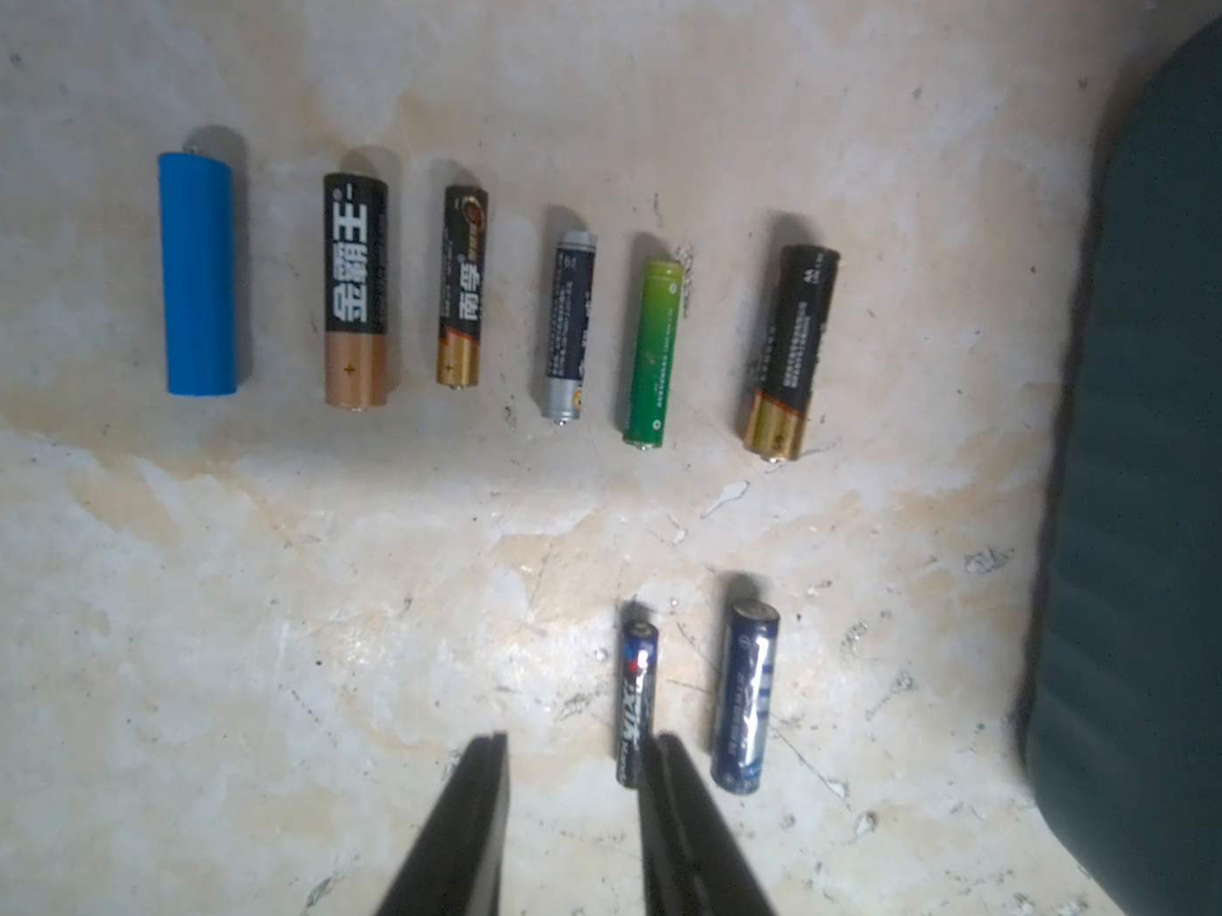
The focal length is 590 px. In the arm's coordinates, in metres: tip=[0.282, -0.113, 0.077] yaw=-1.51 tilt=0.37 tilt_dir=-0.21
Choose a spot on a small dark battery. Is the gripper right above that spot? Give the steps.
Small dark battery: at (636, 634)
Going straight down, the gripper lands at: (566, 597)
Offset right in the image: about 0.019 m
Offset up in the image: about -0.008 m
Image right, in the arm's axes = (cos(yaw), sin(yaw)) = (cos(-1.51), sin(-1.51)) = (0.061, -0.998)
Image up, in the arm's axes = (-sin(yaw), cos(yaw)) = (0.998, 0.061)
Move = offset right * image right + offset up * image up = 0.019 * (0.061, -0.998) + (-0.008) * (0.998, 0.061) = (-0.007, -0.019) m
New position = tip + move = (0.282, -0.113) + (-0.007, -0.019) = (0.275, -0.132) m
Length of the move = sqrt((-0.007)^2 + (-0.019)^2) = 0.02025 m
Lined up (within 0.02 m)? 0.02025 >= 0.02, so no
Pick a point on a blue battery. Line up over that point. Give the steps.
Blue battery: at (196, 205)
Going straight down, the gripper lands at: (566, 597)
Offset right in the image: about -0.080 m
Offset up in the image: about 0.091 m
Image right, in the arm's axes = (cos(yaw), sin(yaw)) = (cos(-1.51), sin(-1.51)) = (0.061, -0.998)
Image up, in the arm's axes = (-sin(yaw), cos(yaw)) = (0.998, 0.061)
Move = offset right * image right + offset up * image up = -0.080 * (0.061, -0.998) + 0.091 * (0.998, 0.061) = (0.086, 0.085) m
New position = tip + move = (0.282, -0.113) + (0.086, 0.085) = (0.368, -0.028) m
Length of the move = sqrt(0.086^2 + 0.085^2) = 0.121 m
Lined up before the move (within 0.02 m)? 0.121 >= 0.02, so no
